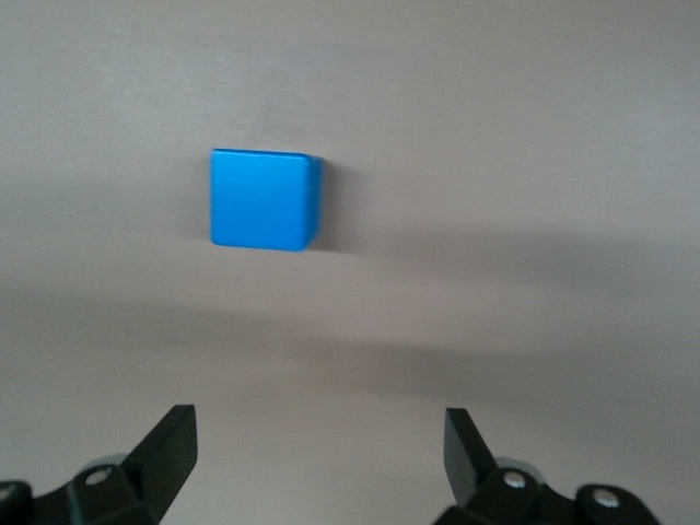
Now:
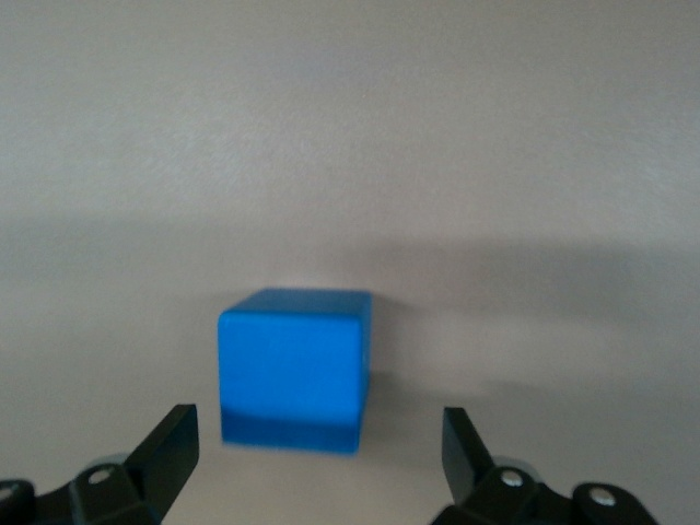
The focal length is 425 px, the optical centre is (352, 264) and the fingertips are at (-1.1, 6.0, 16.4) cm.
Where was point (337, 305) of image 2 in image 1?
[296, 156]
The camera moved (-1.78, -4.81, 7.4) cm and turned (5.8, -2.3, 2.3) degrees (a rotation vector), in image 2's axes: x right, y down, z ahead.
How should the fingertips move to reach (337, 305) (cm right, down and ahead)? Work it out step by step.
Match in image 1: (296, 156)
Lens distortion: small
Corrected for the turn = (296, 156) rotated by (-5.8, 2.3, -2.3) degrees = (311, 203)
Disparity in y = 203 - 305 = -102 px
Pixels from centre = 203 - 264 = -61 px
Depth = (focal length * move down - pixels from centre * move ahead) / disparity = (425 * (-4.81) - (-61) * 7.4) / (-102) = (-2044.25 - (-451.4)) / (-102) = -1592.85 / (-102) = 15.6 cm
Right of the camera = (x - centre x) * depth / focal length = (337 - 352) * 15.6 / 425 = -0.6 cm
Down from the camera = (y - centre y) * depth / focal length = (305 - 264) * 15.6 / 425 = 1.5 cm
From the fingertips = (right, down, depth) - fingertips = (-0.6, 1.5, 15.6) - (-1.1, 6.0, 16.4) = (0.5, -4.5, -0.8) cm
Between the fingers? no
